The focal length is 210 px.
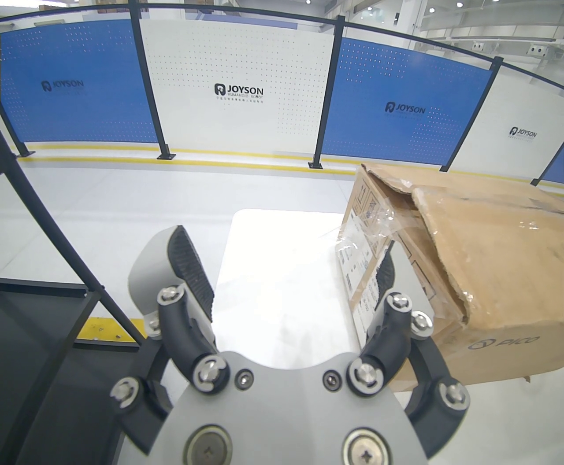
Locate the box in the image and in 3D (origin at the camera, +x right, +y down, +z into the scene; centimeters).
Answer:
(476, 273), at (13.2, 2.9, 14.1)

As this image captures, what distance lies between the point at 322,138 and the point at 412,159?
1.025 metres

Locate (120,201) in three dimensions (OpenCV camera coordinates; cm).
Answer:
(-115.7, -21.6, 140.7)

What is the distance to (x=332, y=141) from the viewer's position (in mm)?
2074

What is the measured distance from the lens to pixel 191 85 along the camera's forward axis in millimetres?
1663

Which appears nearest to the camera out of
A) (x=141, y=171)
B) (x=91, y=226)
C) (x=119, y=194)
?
(x=91, y=226)

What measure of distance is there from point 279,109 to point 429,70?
1.311 metres

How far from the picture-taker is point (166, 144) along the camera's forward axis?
6.447 feet

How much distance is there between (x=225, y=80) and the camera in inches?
65.05

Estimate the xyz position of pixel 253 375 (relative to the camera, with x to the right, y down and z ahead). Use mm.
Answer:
(-10, 41, 59)

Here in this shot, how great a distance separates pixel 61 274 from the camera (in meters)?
0.927

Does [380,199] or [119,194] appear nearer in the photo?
[380,199]

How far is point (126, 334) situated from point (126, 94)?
1.937 meters

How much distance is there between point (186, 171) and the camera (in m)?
1.842

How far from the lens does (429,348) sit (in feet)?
0.251

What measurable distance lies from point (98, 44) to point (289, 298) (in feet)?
7.664

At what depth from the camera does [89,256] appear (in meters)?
1.025
